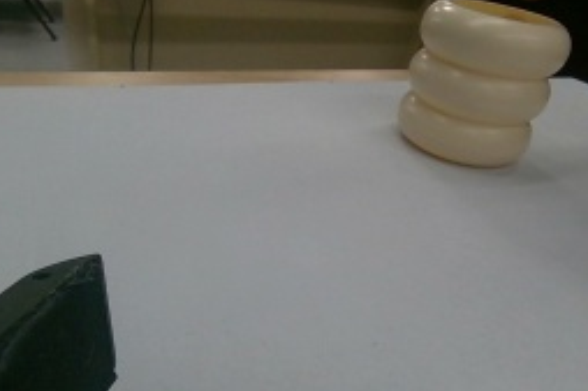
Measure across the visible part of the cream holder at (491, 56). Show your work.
Physical span: about 10.0 cm
Edge pixels: (410, 65), (547, 101)
Span in pixels = sqrt((547 - 410)^2 + (101 - 65)^2) = 142 px
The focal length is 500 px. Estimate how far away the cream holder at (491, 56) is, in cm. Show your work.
Depth = focal length * physical span / span in pixels = 500 * 10.0 / 142 = 35.2 cm
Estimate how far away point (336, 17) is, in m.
1.608
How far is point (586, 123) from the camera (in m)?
0.510
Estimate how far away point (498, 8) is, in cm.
37.4
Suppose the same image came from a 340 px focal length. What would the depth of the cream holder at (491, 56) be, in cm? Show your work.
Depth = focal length * physical span / span in pixels = 340 * 10.0 / 142 = 23.9 cm
